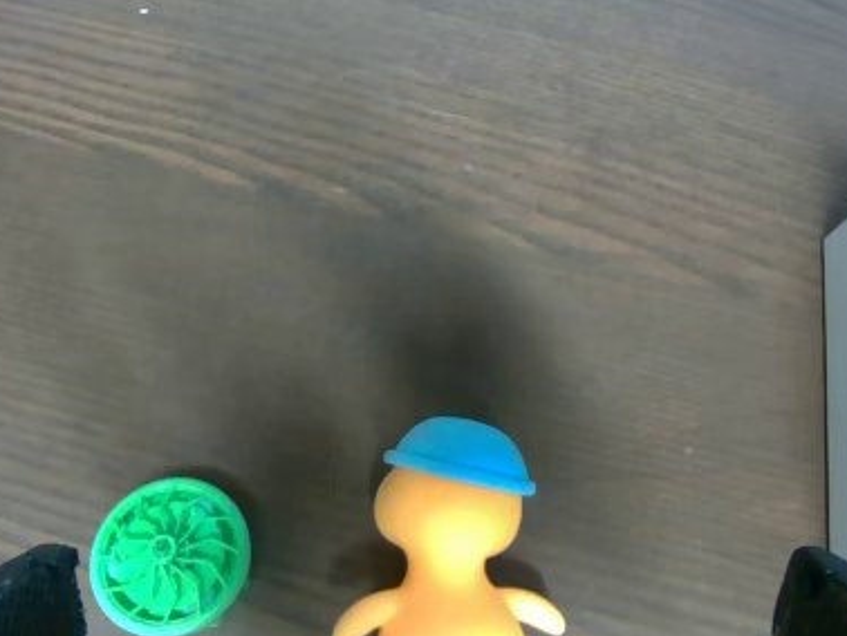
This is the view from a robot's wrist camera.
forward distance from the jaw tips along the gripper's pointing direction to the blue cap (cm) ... 13
